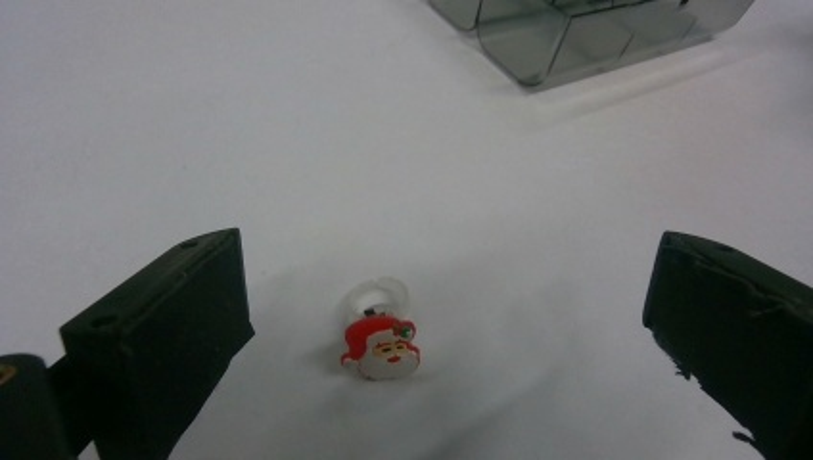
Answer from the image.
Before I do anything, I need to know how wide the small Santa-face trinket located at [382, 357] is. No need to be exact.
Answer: 19 millimeters
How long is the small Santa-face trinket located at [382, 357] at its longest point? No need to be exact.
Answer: 34 millimeters
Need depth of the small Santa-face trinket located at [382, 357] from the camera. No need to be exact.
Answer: 121 millimeters
